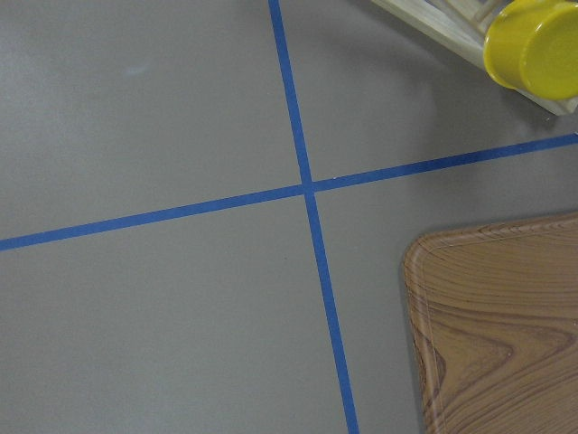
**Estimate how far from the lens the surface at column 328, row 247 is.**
40.1 centimetres

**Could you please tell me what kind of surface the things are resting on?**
They are on a plain grey surface marked with crossing blue lines.

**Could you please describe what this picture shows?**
The picture looks down on a grey surface crossed by blue lines, with an upturned yellow cup on a pale rack at the top right and part of a brown wood-grain tray at the bottom right.

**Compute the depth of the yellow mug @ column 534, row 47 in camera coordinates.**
30.3 centimetres

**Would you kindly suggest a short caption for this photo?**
Yellow cup and wood-grain tray from above

